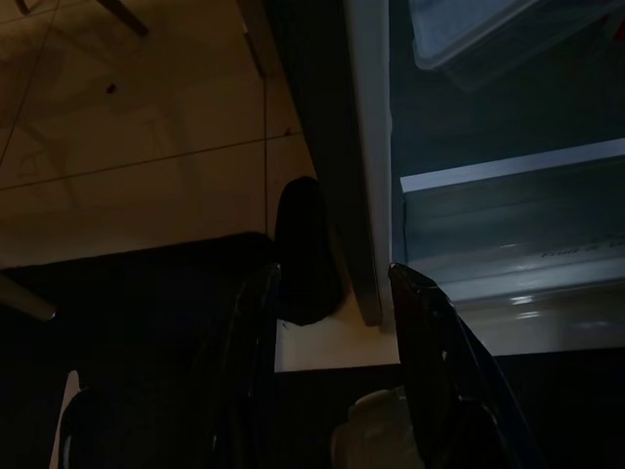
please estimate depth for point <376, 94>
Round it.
around 15 centimeters
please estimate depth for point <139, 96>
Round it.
around 85 centimeters
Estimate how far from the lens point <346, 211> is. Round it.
around 23 centimeters
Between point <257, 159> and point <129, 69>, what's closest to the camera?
point <257, 159>
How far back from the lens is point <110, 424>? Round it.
around 54 centimeters
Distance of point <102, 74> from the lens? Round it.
around 91 centimeters
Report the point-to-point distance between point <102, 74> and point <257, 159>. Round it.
around 49 centimeters
